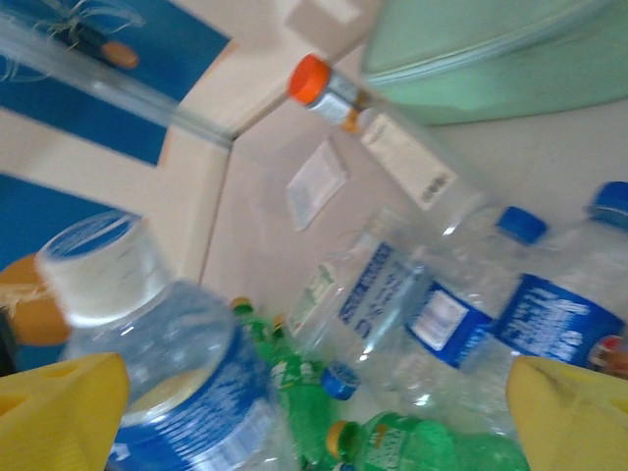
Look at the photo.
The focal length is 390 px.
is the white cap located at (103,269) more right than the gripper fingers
nope
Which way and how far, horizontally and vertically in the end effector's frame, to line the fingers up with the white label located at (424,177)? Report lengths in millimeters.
83 mm right; 21 mm down
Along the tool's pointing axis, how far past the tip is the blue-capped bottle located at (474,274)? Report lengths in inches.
5.7 in
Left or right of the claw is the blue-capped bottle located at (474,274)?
right
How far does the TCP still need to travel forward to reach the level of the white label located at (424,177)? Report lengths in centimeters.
21.8 cm
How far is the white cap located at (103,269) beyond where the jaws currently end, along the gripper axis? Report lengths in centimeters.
2.1 cm
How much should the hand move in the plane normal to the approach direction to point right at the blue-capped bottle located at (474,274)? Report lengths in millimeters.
103 mm right; 63 mm down
